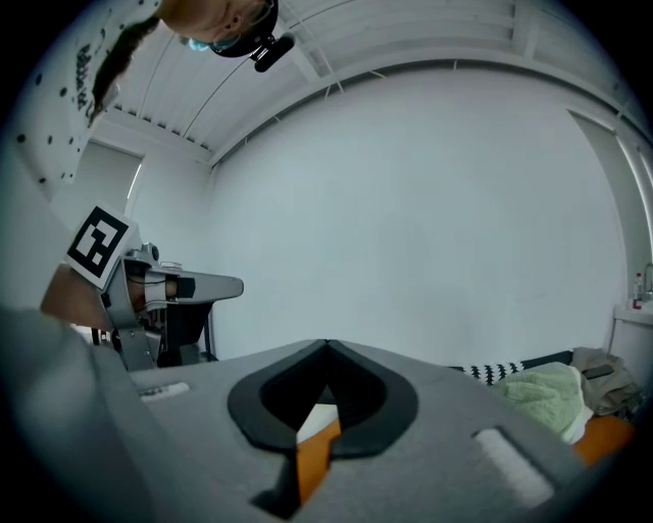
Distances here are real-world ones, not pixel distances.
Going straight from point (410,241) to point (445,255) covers 16.3 cm.
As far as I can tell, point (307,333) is 82.4 cm from the camera.
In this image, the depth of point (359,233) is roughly 75.3 cm.
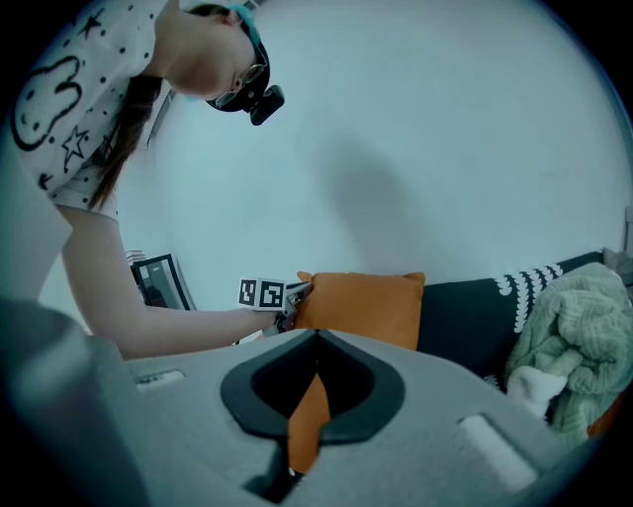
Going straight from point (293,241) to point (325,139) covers 35.7 cm.
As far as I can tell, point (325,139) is 39.6 cm from the camera.
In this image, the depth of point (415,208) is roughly 35.1 cm.
